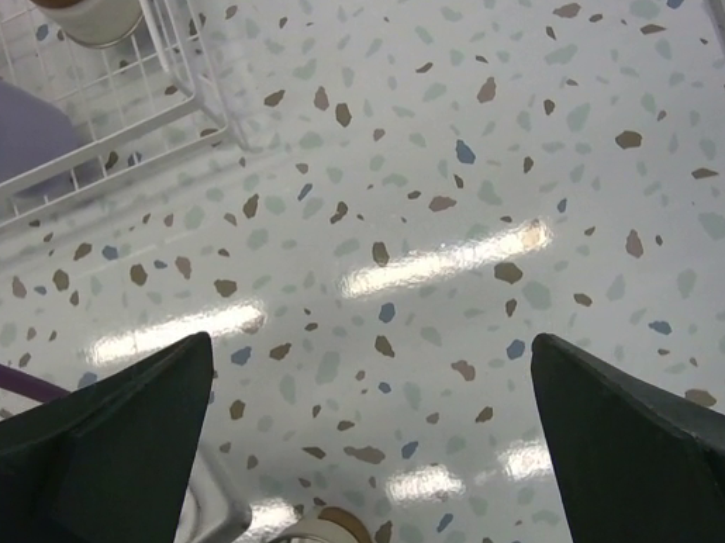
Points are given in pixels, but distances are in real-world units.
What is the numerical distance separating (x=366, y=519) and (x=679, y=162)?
0.356 metres

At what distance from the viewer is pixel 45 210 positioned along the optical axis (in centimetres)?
45.9

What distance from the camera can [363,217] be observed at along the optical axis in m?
0.440

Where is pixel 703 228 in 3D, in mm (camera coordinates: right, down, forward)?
(250, -32, 398)

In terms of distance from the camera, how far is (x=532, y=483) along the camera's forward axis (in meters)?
0.396

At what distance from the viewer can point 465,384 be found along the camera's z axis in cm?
41.2

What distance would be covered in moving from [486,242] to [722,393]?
199 millimetres

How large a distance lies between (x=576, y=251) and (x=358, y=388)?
19.5cm

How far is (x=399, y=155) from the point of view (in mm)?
442

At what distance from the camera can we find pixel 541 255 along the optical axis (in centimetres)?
41.5

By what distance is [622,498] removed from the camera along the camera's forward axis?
9.4 centimetres

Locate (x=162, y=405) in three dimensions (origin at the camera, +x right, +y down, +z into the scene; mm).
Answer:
(-42, 28, 115)

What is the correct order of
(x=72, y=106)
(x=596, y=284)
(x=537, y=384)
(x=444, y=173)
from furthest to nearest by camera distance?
(x=72, y=106) → (x=444, y=173) → (x=596, y=284) → (x=537, y=384)

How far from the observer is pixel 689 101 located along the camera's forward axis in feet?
1.348

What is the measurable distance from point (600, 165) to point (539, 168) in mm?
45

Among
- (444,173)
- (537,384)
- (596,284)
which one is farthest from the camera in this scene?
(444,173)

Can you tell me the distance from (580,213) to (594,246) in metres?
0.028

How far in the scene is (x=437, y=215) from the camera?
43.1 cm

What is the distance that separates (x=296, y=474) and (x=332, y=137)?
268mm

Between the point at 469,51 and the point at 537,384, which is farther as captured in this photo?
the point at 469,51

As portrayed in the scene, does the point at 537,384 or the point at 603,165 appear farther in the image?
the point at 603,165

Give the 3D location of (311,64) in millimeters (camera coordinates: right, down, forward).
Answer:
(-42, -172, 463)

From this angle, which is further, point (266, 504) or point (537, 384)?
point (266, 504)
